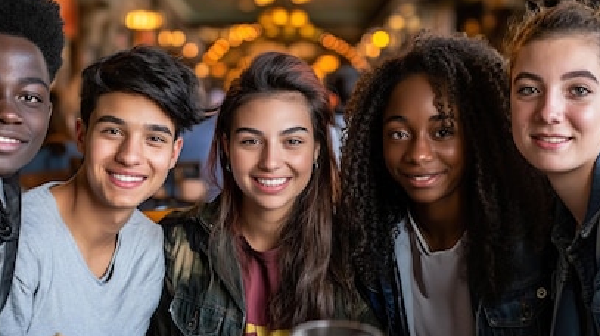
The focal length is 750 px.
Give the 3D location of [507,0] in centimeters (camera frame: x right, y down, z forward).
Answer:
(364, -293, 1332)

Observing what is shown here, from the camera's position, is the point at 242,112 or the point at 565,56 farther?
the point at 242,112

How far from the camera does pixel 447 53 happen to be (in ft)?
8.05

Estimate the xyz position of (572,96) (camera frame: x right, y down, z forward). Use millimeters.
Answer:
(702, -184, 1960)

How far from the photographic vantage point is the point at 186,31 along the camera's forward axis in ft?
77.6

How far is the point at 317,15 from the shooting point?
23255 mm

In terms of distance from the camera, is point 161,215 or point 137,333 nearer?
point 137,333

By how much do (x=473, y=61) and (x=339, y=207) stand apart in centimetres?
65

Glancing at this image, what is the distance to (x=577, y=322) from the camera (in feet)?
6.63

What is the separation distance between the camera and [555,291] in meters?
2.14

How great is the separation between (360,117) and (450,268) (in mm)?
589

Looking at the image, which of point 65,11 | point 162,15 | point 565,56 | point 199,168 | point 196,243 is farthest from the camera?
point 162,15

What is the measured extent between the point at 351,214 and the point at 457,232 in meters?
0.36

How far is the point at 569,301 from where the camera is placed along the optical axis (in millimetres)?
2032

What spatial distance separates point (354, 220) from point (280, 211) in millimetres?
250

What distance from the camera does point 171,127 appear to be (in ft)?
7.33

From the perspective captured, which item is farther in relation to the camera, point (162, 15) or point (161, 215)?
point (162, 15)

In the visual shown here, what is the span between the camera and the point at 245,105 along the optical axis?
238 cm

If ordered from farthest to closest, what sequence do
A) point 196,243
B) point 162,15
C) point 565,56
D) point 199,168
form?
1. point 162,15
2. point 199,168
3. point 196,243
4. point 565,56

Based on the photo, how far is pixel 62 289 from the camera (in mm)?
2096

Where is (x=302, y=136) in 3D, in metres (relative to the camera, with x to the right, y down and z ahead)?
(0.01, -0.10, 2.38)

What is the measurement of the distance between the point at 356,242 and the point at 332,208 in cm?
15

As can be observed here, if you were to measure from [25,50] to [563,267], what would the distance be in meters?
1.51
